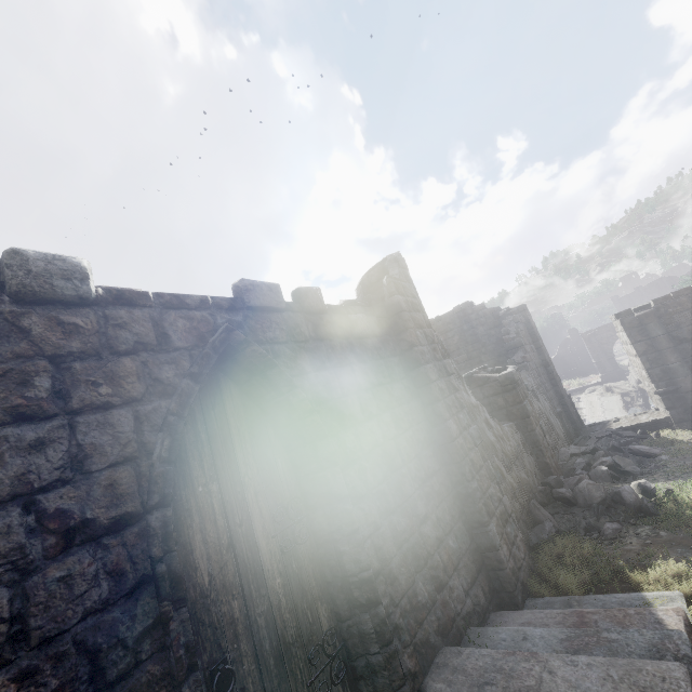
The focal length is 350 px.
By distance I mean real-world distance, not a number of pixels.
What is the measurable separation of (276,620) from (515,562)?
4.61 m

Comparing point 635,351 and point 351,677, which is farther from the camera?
point 635,351

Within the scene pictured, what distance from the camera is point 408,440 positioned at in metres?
5.55

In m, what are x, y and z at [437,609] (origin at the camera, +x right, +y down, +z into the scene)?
(1.19, 3.43, 4.51)

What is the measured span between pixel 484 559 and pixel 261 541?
14.0 ft

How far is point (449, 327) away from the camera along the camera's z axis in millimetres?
21688

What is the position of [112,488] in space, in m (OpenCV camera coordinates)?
(-1.62, 0.99, 2.40)

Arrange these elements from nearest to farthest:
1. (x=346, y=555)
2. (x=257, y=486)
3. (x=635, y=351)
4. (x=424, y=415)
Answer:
1. (x=257, y=486)
2. (x=346, y=555)
3. (x=424, y=415)
4. (x=635, y=351)

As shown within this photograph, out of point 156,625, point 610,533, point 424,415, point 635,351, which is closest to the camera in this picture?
point 156,625

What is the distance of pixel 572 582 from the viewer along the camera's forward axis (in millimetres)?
5676

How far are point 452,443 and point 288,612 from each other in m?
3.73

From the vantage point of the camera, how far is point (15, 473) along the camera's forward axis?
2.06 m

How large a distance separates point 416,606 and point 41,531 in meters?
4.06

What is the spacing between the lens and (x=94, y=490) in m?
2.32

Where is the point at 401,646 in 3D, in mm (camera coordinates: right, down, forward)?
(621, 3348, 3861)

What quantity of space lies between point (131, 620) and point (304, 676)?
1.97 m

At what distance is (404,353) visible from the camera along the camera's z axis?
6.54 meters

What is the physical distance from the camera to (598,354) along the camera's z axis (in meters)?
41.5

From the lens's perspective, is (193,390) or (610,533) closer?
(193,390)

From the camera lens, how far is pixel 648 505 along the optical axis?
24.2ft

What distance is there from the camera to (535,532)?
7801 millimetres

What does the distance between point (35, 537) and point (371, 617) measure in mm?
3262

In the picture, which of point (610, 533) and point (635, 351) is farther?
point (635, 351)
